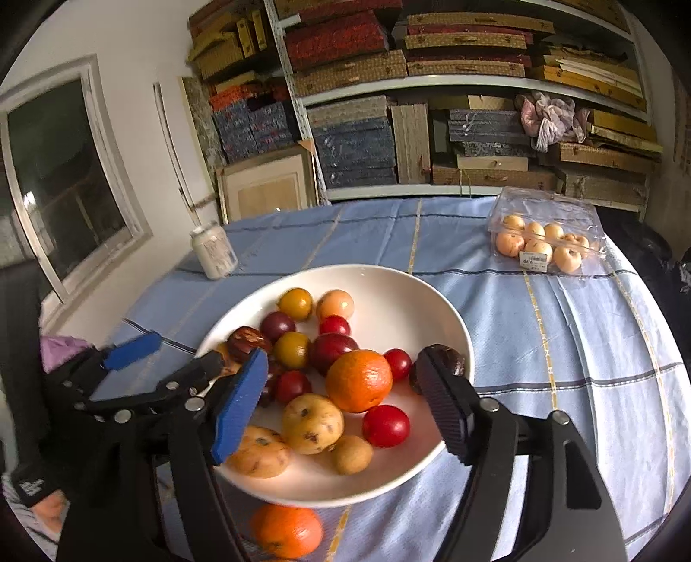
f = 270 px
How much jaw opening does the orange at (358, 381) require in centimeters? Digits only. 4.7
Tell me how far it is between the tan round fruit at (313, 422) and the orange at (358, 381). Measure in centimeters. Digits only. 4.0
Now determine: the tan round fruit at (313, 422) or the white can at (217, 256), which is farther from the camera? white can
